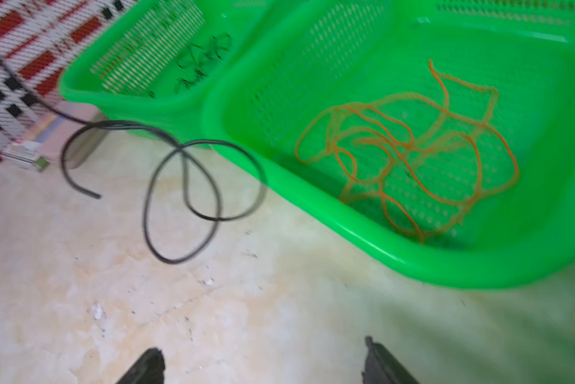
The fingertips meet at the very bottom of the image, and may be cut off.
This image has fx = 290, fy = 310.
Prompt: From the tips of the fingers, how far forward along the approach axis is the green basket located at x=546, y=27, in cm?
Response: 29.0 centimeters

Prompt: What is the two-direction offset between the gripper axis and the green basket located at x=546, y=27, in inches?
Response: 11.8 inches right, then 4.4 inches up

